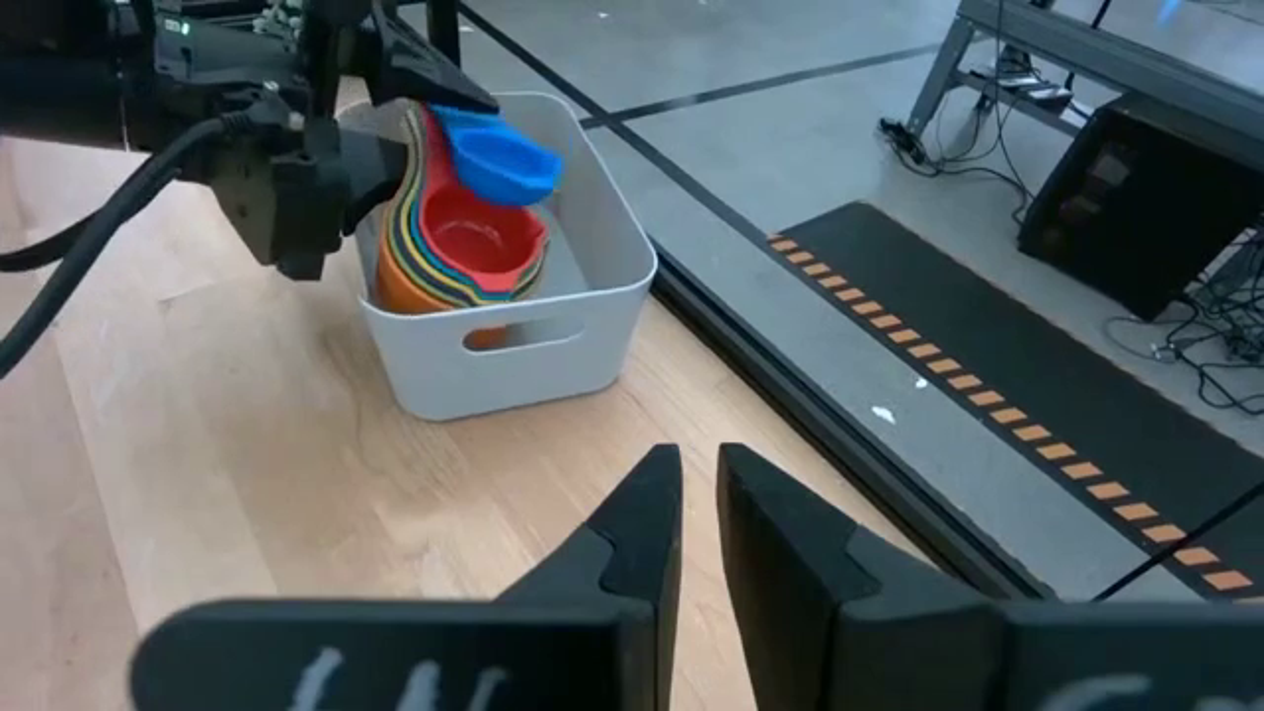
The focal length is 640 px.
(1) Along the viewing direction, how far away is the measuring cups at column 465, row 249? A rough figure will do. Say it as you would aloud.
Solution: Twelve inches
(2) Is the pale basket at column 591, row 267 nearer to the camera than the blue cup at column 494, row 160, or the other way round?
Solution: The blue cup
